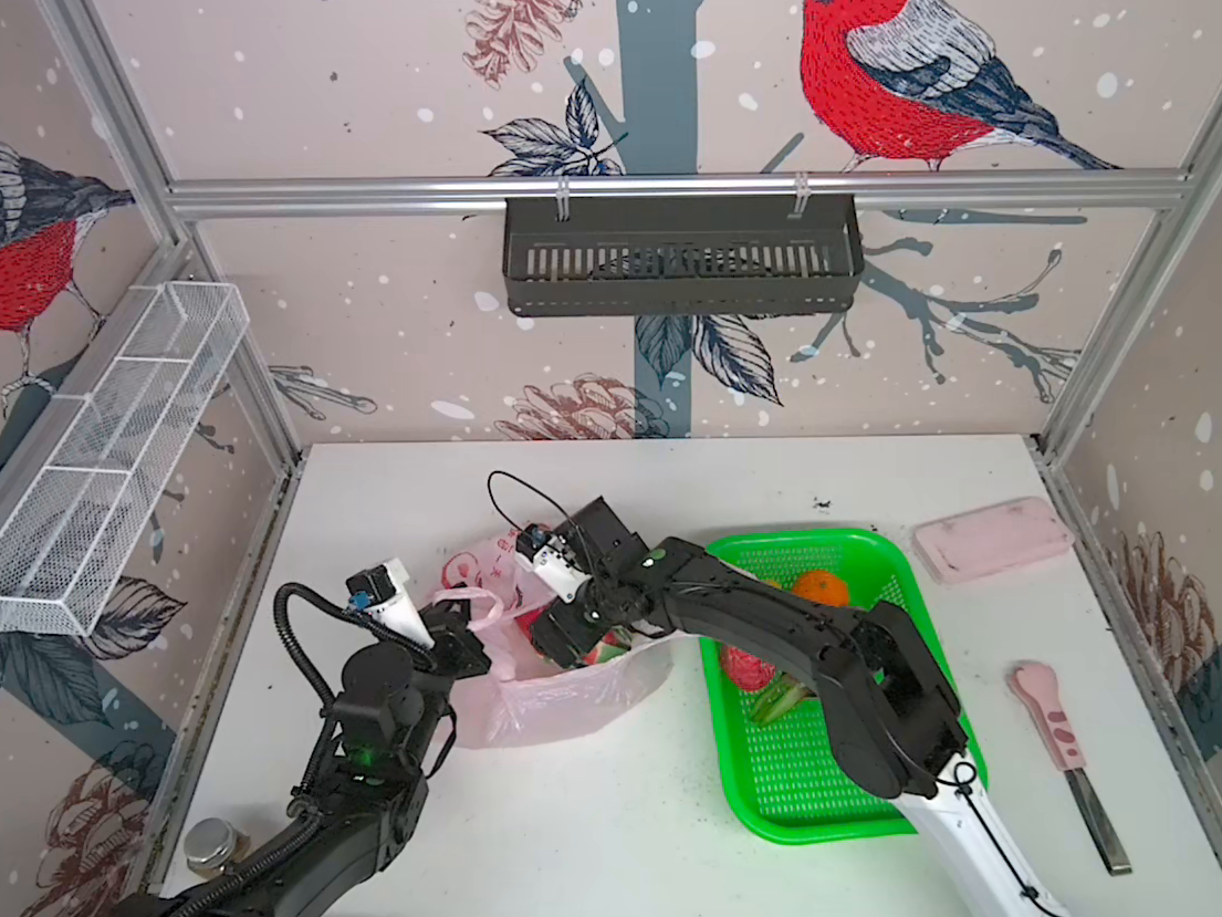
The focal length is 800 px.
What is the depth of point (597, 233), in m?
0.984
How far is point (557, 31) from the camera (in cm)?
86.8
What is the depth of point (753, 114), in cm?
93.4
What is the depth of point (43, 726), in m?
0.783
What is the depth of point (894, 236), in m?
1.044
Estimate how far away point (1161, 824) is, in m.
0.871
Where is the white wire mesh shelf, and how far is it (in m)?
(69, 548), 0.727 m
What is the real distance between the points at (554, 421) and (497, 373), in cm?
12.5
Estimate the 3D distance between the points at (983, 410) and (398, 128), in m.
0.922
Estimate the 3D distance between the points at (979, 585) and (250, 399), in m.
1.075
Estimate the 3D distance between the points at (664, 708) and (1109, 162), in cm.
84.5
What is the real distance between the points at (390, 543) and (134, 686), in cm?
35.7
